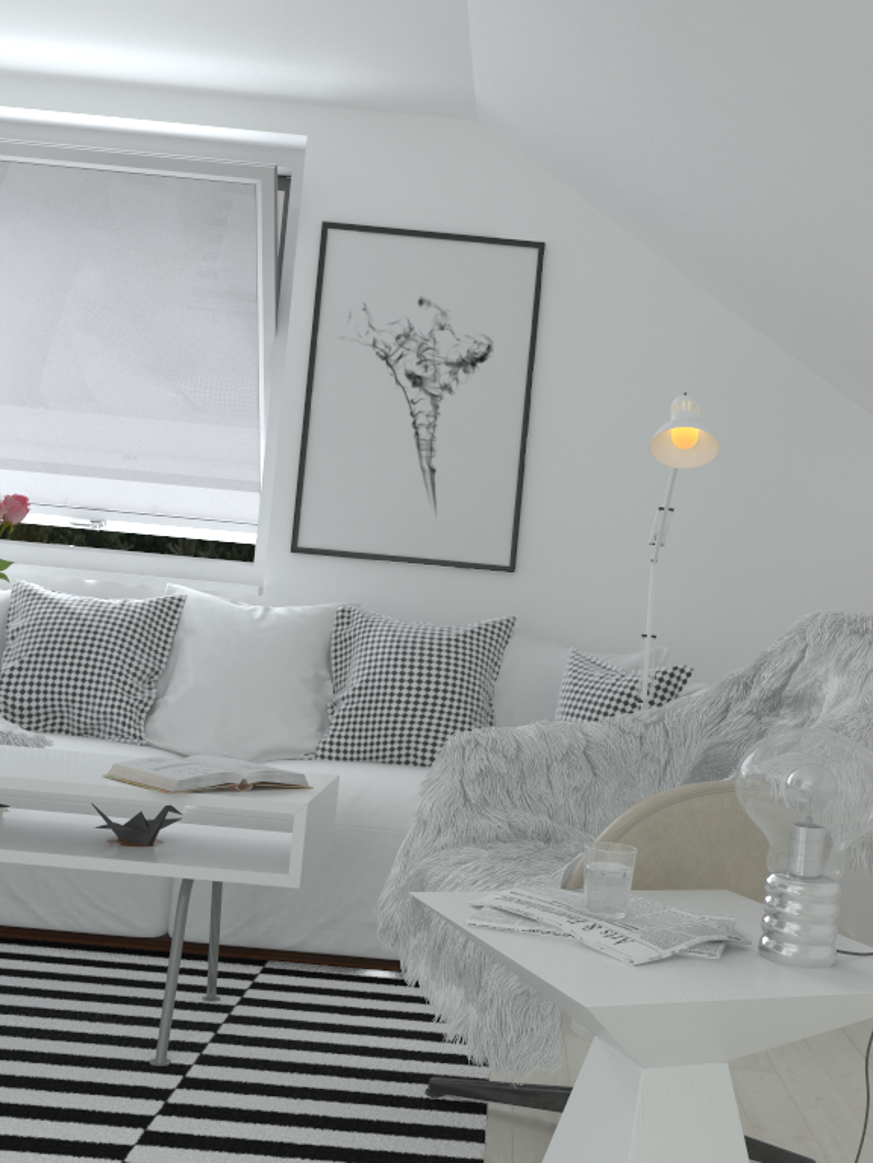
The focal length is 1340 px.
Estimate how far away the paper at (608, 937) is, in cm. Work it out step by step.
Edges: (482, 896), (719, 952)
Actual size ≈ 31.0 cm
Size in pixels = √((719 - 482)² + (952 - 896)²) = 244 px
Depth = focal length × actual size / size in pixels = 1340 × 31.0 / 244 = 170.2 cm
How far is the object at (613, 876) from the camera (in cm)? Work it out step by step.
Edges: (610, 842), (610, 920)
Actual size ≈ 9.9 cm
Size in pixels = 920 - 842 = 78 px
Depth = focal length × actual size / size in pixels = 1340 × 9.9 / 78 = 170.1 cm
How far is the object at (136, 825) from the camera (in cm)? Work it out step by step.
Edges: (97, 813), (180, 814)
Actual size ≈ 16.8 cm
Size in pixels = √((180 - 97)² + (814 - 813)²) = 83 px
Depth = focal length × actual size / size in pixels = 1340 × 16.8 / 83 = 271.2 cm
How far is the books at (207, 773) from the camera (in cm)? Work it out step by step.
Edges: (105, 775), (295, 771)
Actual size ≈ 37.9 cm
Size in pixels = √((295 - 105)² + (775 - 771)²) = 190 px
Depth = focal length × actual size / size in pixels = 1340 × 37.9 / 190 = 267.3 cm
